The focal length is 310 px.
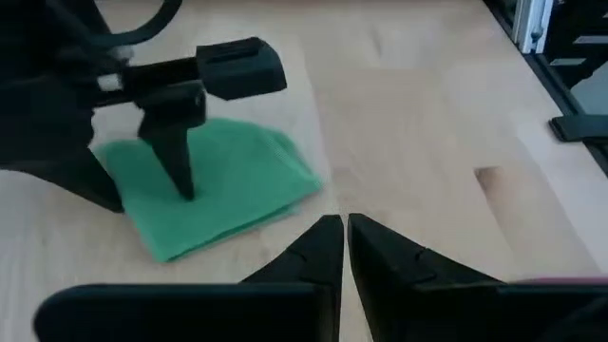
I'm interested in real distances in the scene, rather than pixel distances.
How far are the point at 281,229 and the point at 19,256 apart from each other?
0.138m

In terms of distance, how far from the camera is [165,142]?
157 mm

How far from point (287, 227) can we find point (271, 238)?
0.011m

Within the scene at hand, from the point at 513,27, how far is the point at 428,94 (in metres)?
0.103

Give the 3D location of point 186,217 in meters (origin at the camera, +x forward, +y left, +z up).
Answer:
(0.174, 0.068, -0.024)

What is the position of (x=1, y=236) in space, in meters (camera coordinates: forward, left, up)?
(0.165, 0.165, -0.033)

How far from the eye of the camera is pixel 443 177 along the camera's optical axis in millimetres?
193

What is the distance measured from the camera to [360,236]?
0.083 m

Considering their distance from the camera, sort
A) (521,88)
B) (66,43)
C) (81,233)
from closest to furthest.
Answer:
(66,43), (81,233), (521,88)

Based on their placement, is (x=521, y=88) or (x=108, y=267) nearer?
(x=108, y=267)

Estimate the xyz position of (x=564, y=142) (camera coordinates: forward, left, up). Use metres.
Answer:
(0.210, -0.177, 0.022)

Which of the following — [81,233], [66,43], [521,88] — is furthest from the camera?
[521,88]

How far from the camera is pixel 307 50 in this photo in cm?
24.1

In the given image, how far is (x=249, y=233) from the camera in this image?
0.566 ft

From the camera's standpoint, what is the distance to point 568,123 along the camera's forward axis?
0.707 feet

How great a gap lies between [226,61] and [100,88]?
5.7cm

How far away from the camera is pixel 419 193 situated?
18.7cm

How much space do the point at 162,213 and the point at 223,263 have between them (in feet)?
0.153

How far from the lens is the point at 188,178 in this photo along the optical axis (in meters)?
0.173

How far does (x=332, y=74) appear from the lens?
23.0 centimetres

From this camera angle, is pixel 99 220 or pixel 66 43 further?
pixel 99 220

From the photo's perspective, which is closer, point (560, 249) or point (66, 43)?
point (66, 43)

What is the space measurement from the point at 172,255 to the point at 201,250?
1.5 cm
